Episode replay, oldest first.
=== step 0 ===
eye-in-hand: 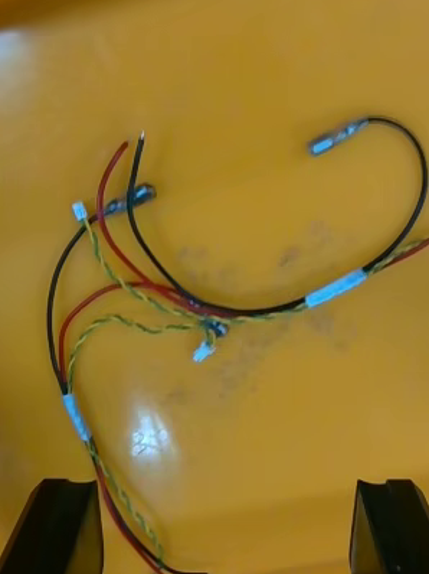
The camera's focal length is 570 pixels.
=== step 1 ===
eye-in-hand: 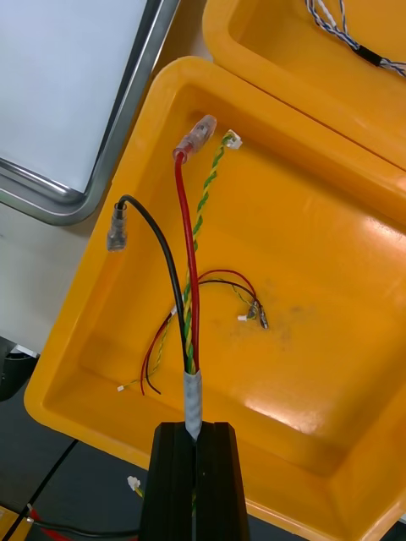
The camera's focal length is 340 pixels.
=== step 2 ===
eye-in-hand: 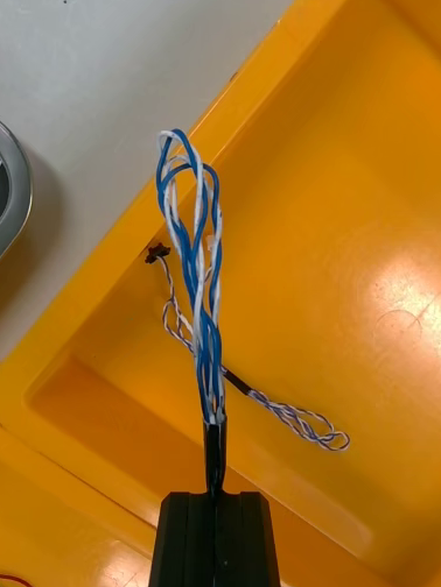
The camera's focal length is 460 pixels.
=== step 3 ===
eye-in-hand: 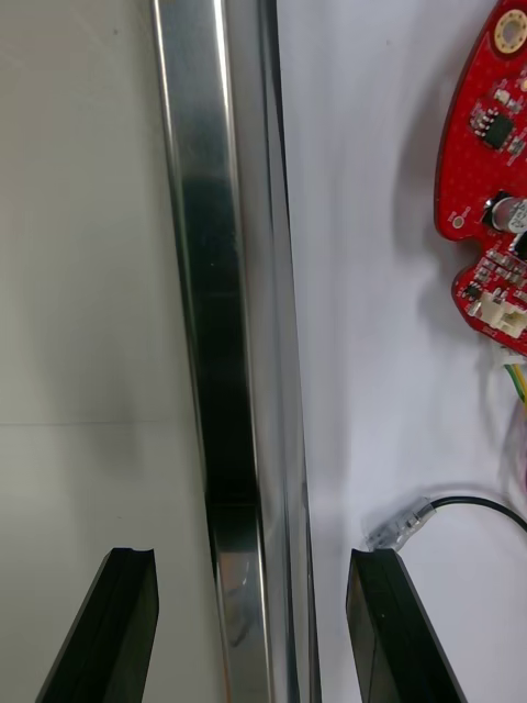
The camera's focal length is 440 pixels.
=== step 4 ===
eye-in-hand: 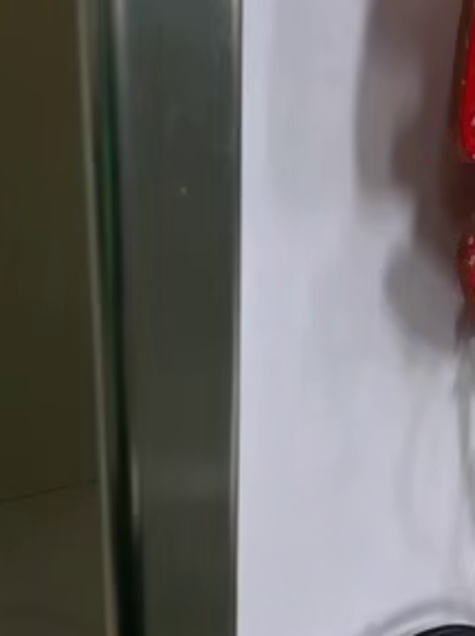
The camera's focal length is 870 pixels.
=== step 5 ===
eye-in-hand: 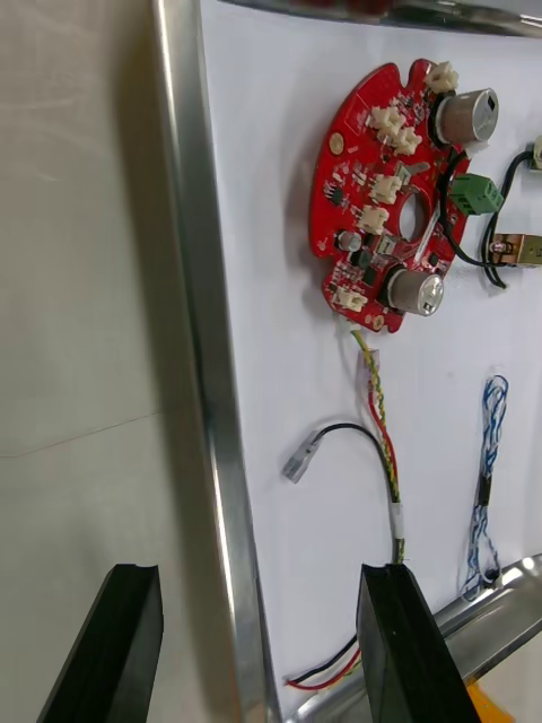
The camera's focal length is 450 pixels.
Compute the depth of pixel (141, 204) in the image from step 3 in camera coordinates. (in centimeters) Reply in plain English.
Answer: The distance from the camera to pixel (141, 204) in the image from step 3 is 9.8 cm.
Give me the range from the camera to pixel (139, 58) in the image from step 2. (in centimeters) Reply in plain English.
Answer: Seen from the camera, pixel (139, 58) in the image from step 2 lies at a depth of 24.0 cm.
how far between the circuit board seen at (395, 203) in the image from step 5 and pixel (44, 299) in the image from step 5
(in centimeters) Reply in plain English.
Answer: Pixel (44, 299) in the image from step 5 lies at a distance from the circuit board seen at (395, 203) in the image from step 5 of about 13.2 cm.
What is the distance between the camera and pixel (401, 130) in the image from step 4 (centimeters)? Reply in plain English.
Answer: Measured from the camera, pixel (401, 130) in the image from step 4 is 12.7 cm away.
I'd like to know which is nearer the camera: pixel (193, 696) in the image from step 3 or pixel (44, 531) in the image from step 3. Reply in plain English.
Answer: Of pixel (193, 696) in the image from step 3 and pixel (44, 531) in the image from step 3, the one in front from the camera's view is pixel (44, 531) in the image from step 3.
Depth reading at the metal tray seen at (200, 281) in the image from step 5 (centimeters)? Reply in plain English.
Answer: The z-distance from the camera to the metal tray seen at (200, 281) in the image from step 5 is 13.6 cm.
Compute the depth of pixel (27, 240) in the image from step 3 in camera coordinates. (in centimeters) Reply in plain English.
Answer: Pixel (27, 240) in the image from step 3 has a depth from the camera of 10.1 cm.
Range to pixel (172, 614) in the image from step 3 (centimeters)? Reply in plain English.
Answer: The camera is separated from pixel (172, 614) in the image from step 3 by 13.8 cm.
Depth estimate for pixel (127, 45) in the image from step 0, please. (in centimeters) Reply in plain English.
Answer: The depth at pixel (127, 45) in the image from step 0 is 17.8 cm.
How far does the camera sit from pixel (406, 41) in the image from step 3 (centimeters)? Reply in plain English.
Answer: The estimated depth of pixel (406, 41) in the image from step 3 from the camera is 8.4 cm.
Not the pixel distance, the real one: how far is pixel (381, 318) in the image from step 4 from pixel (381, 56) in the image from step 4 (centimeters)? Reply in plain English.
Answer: The Euclidean distance from pixel (381, 318) in the image from step 4 to pixel (381, 56) in the image from step 4 measures 3.6 cm.
